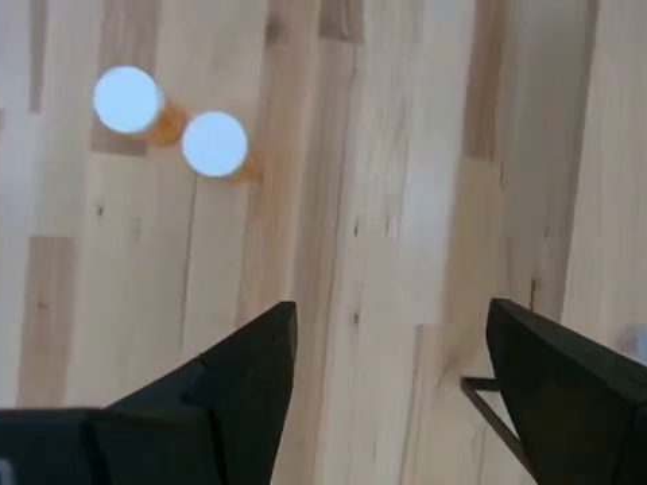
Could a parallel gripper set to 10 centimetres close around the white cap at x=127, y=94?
yes
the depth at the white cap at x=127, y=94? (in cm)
29.5 centimetres
